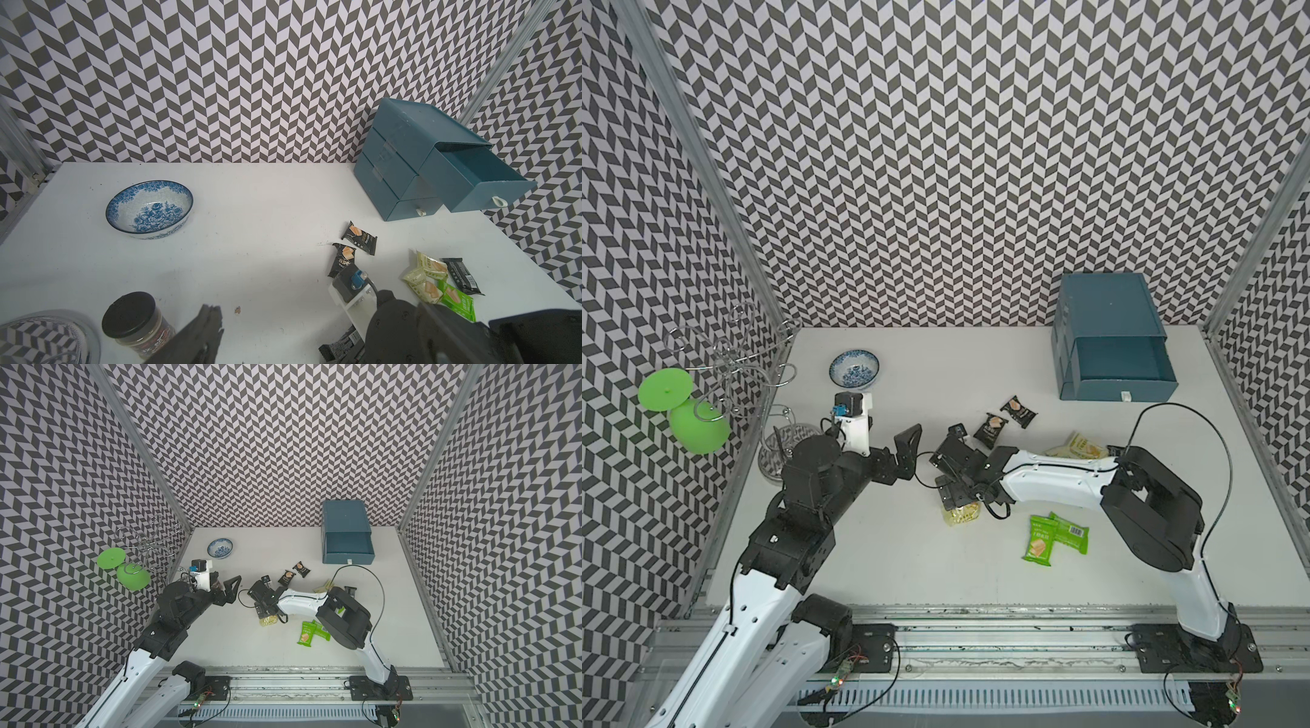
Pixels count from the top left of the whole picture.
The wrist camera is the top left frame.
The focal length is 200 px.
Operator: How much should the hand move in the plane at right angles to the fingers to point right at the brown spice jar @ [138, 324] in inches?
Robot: 6.8 in to the left / 4.8 in down.
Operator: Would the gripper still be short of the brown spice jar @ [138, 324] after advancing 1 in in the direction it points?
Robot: Yes.
